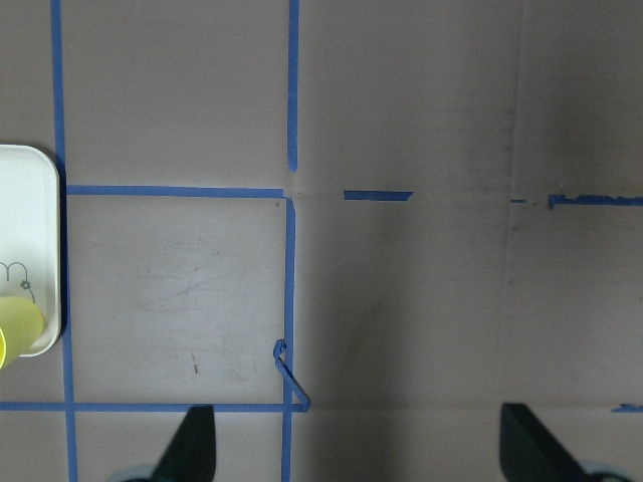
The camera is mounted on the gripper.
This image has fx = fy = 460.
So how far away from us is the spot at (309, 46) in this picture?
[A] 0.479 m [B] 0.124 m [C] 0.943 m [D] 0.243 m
[A]
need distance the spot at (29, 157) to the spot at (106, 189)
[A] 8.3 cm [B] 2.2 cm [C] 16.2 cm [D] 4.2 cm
[A]
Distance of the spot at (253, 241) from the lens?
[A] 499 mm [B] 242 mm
[A]
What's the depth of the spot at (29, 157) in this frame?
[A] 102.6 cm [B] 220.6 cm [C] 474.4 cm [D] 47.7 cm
[D]
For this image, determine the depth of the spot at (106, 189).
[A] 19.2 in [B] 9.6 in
[A]
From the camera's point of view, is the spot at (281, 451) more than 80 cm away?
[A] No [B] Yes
[A]
